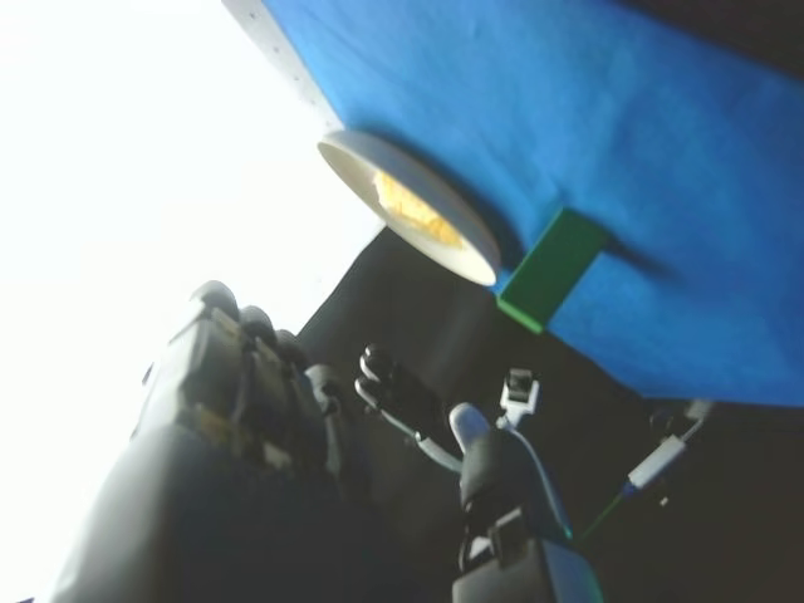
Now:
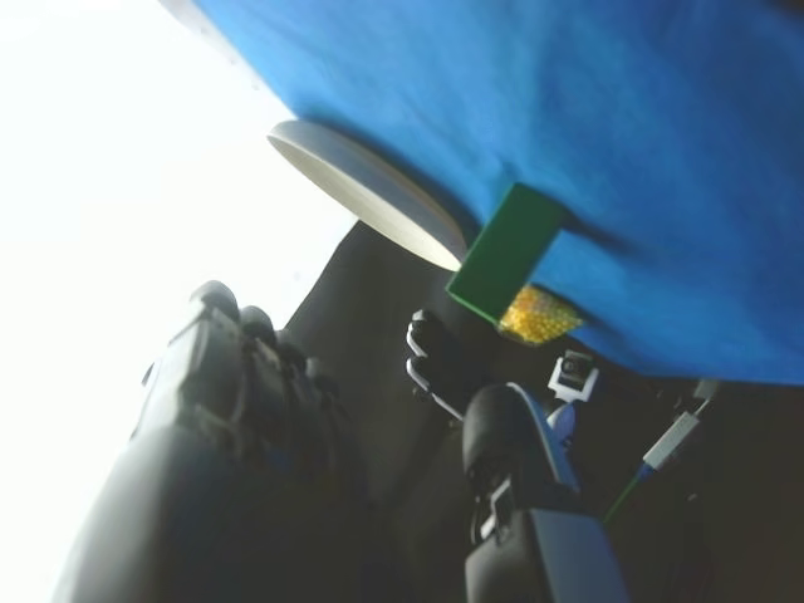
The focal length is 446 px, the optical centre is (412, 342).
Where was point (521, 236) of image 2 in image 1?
[570, 255]
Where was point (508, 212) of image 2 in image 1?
[559, 233]
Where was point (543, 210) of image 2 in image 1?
[590, 233]
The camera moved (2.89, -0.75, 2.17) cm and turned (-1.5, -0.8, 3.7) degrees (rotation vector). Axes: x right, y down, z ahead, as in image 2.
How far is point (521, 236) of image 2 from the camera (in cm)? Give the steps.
In image 1: (570, 255)
Lens distortion: small
Without the rotation = (570, 255) rotated by (1.5, 0.8, -3.7) degrees = (572, 232)
Disparity in x = 572 - 521 = 51 px
Pixels from centre = 572 - 412 = 160 px
Depth = (focal length × move right - pixels from centre × move ahead) / disparity = (446 × 2.89 - 160 × 2.17) / 51 = (1288.94 - 347.2) / 51 = 941.74 / 51 = 18.5 cm
